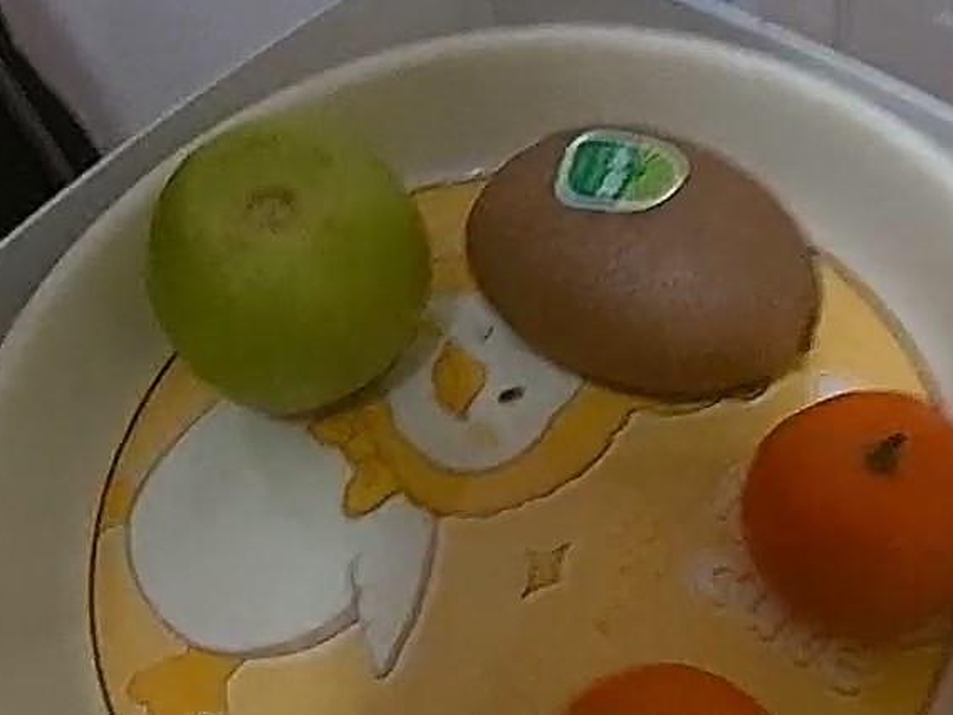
Question: In a horizontally flipped copy of this photo, which side of the brown kiwi at (646, 274) would the green apple at (289, 260) be on: left or right?
Answer: Right.

Question: A point further along the ray from the green apple at (289, 260) past the brown kiwi at (646, 274) lies on which side of the brown kiwi at (646, 274), left or right?
Answer: Right.

